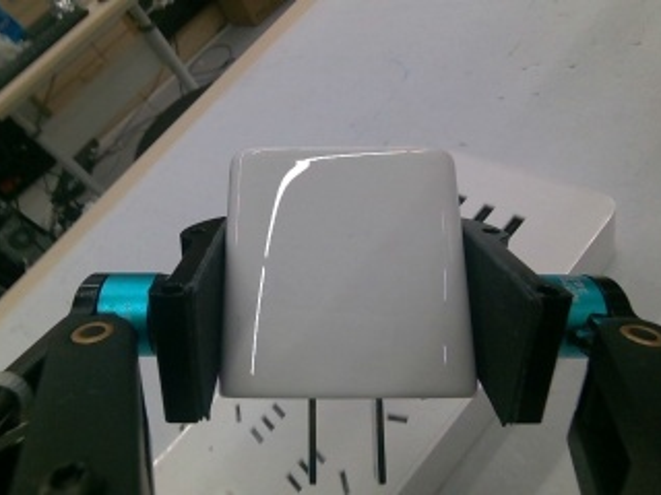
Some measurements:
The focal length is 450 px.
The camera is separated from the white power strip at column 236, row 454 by 178 millimetres.
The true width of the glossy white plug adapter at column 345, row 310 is 41 millimetres.
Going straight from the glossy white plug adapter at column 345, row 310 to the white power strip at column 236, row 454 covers 131 millimetres.
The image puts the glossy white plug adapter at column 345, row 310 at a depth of 74 millimetres.
